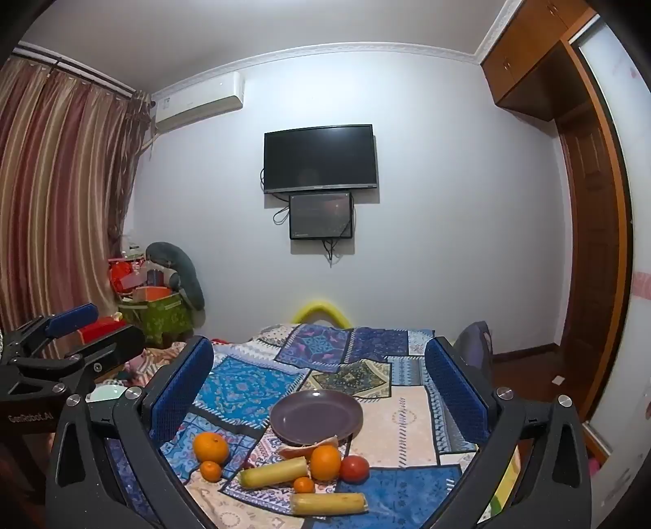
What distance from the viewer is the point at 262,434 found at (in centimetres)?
41.2

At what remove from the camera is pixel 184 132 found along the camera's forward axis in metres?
1.666

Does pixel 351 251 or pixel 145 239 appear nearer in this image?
pixel 351 251

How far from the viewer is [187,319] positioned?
1690 millimetres

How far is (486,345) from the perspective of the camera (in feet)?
4.266

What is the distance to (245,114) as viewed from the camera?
1.576 meters

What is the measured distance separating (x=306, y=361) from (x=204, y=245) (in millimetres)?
1347

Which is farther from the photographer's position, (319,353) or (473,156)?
(473,156)

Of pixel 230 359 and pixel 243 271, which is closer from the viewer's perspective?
pixel 230 359

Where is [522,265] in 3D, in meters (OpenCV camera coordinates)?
(1.506, -0.029, 1.406)

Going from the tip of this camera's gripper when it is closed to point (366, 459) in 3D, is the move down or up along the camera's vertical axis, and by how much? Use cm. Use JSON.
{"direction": "down", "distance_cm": 29.9}

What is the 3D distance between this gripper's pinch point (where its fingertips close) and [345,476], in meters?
0.337

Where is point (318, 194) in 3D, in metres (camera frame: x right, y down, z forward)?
(0.005, -0.461, 1.500)

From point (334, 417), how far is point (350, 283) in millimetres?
1175

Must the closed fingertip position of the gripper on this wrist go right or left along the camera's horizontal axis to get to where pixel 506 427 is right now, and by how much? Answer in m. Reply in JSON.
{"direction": "right", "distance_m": 0.054}

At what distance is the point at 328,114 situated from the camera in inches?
58.86

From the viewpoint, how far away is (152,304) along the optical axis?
53.61 inches

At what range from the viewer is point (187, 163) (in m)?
1.686

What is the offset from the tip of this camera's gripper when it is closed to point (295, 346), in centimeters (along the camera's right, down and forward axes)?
(-7.7, 21.8, 67.6)

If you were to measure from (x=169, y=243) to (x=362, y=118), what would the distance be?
164.1 cm

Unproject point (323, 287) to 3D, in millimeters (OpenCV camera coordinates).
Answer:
(34, 112, 1637)

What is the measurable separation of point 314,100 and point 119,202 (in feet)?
5.774

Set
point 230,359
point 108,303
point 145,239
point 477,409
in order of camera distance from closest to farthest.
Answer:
point 477,409 < point 230,359 < point 108,303 < point 145,239

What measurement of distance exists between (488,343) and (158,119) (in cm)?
305.1

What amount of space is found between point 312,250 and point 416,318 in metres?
0.827

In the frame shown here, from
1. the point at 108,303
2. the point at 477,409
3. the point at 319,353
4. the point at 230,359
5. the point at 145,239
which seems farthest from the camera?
the point at 145,239

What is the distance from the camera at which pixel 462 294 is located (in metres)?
1.501
